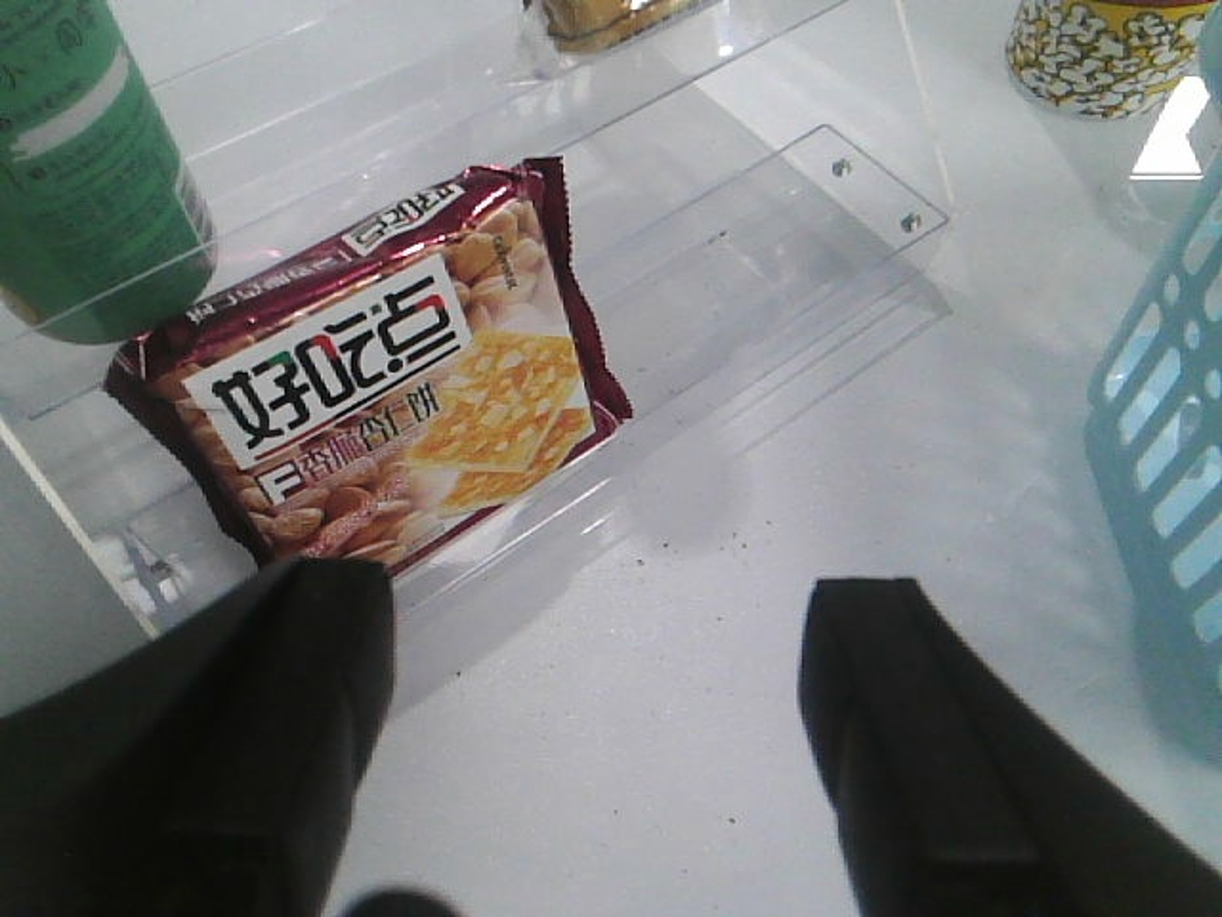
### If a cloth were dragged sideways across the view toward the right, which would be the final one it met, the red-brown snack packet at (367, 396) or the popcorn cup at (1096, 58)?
the popcorn cup

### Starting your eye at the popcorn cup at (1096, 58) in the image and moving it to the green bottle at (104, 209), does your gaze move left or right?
left

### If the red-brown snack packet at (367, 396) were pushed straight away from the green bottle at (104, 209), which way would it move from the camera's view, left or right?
right

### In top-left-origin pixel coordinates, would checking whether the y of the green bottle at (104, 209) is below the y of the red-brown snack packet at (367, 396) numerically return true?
yes

